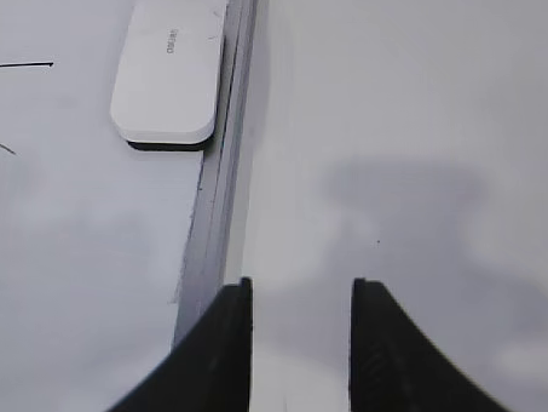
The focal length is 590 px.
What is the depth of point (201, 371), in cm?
8.5
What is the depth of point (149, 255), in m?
0.329
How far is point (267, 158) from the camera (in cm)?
38.3
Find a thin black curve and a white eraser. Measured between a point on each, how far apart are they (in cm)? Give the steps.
Thin black curve: pixel (24, 64), depth ~ 40.6 cm
White eraser: pixel (166, 86), depth ~ 35.9 cm
Offset in the image plane ~ 10.9 cm
Depth offset = 40.6 - 35.9 = 4.7 cm
Total distance = sqrt(offset in the image plane**2 + depth offset**2) = sqrt(10.9**2 + 4.7**2) = 11.9 cm
